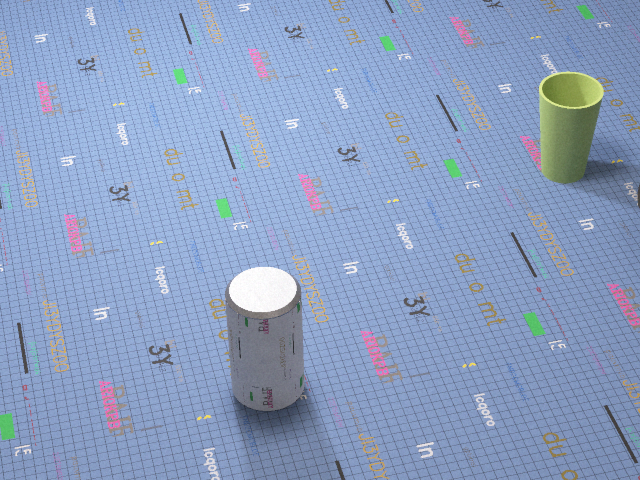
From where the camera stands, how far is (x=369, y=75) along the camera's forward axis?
1812 millimetres

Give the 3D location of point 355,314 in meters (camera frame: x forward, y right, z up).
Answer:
(1.508, 0.034, -0.071)

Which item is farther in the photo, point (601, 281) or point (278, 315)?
point (601, 281)

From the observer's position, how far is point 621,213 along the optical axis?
161.6 centimetres

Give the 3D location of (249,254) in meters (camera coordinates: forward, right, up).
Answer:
(1.578, -0.071, -0.015)

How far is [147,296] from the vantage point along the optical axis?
1533mm

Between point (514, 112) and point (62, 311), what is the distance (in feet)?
1.840

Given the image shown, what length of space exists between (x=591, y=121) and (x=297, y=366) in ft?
1.412

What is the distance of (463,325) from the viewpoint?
149.4 cm

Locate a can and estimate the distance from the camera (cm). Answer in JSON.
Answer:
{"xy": [265, 338], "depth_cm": 134.9}

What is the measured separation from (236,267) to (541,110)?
13.84 inches

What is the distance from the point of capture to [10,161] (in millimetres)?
1701

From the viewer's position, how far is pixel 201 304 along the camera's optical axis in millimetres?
1523

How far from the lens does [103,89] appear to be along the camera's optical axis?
1.801 meters

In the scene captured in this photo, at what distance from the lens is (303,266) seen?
156.2 centimetres

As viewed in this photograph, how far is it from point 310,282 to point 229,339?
184mm

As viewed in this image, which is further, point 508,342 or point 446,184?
point 446,184
